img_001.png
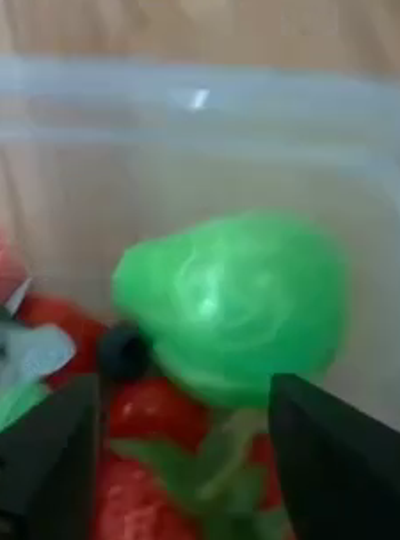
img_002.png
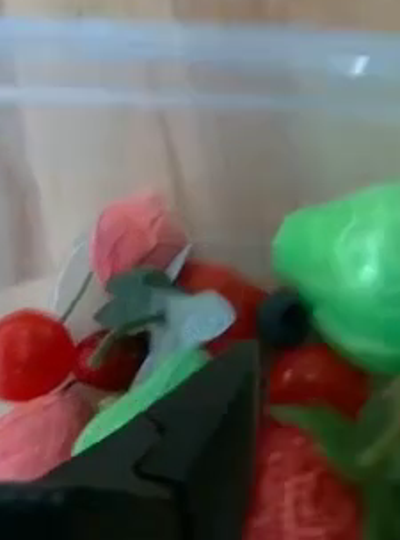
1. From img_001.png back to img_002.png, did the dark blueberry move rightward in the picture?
Yes
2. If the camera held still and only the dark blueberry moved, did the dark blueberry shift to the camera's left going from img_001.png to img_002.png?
No
